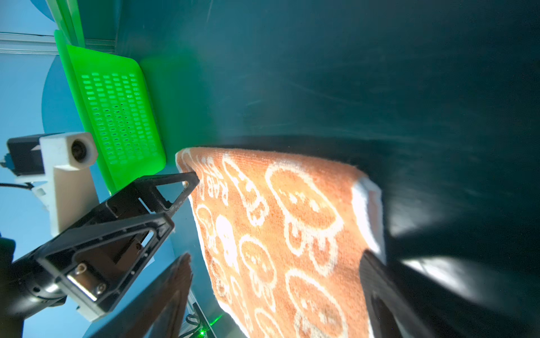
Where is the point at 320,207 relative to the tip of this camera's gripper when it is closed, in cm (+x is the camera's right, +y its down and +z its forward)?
(2.7, -2.6, 0.5)

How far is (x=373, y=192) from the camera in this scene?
79 mm

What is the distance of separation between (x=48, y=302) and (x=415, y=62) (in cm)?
26.3

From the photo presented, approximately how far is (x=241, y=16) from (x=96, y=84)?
30.0 centimetres

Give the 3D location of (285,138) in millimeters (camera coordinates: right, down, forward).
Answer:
(8, -10, 114)

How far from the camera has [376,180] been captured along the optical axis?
8.0cm

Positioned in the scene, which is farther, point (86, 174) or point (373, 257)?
point (86, 174)

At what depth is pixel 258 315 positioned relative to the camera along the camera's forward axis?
0.195m

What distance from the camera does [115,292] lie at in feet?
0.467

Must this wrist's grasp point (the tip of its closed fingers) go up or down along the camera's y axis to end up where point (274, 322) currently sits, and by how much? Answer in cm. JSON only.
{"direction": "down", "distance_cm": 9.2}

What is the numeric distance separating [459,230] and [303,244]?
76 mm

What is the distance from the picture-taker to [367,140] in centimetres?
7.9

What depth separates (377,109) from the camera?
74mm

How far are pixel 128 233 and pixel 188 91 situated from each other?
0.135m

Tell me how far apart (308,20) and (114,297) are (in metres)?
0.213

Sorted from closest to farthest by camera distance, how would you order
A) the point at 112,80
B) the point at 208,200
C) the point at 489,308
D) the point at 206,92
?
the point at 489,308, the point at 206,92, the point at 208,200, the point at 112,80

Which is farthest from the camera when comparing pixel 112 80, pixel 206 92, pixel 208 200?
pixel 112 80

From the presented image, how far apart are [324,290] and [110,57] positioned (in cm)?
41.0

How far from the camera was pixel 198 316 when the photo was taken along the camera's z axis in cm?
55.7

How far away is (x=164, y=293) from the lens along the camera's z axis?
73 mm

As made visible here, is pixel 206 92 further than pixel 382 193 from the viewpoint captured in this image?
Yes

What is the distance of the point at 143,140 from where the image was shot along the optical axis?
33.8 cm

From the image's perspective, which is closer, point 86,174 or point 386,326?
point 386,326

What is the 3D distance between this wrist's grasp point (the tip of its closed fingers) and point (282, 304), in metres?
0.088

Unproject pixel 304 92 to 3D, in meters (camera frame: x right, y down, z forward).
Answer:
(0.017, -0.030, 0.096)

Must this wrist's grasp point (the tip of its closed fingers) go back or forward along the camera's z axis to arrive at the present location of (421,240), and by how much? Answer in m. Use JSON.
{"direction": "back", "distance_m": 0.020}

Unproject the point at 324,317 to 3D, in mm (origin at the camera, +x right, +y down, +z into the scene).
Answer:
(34, 96, 120)
